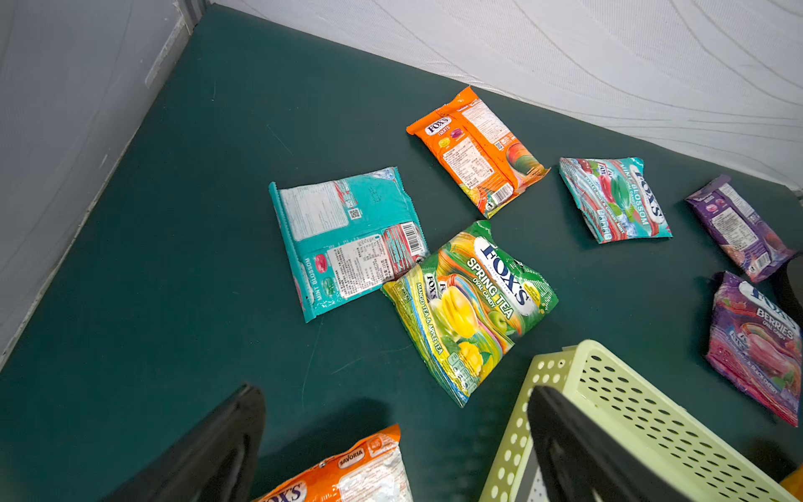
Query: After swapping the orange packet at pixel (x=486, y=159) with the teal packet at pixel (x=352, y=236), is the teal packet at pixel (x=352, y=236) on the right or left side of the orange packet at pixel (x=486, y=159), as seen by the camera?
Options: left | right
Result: right
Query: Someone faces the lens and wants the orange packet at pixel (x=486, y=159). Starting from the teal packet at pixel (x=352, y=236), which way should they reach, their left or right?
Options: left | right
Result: left
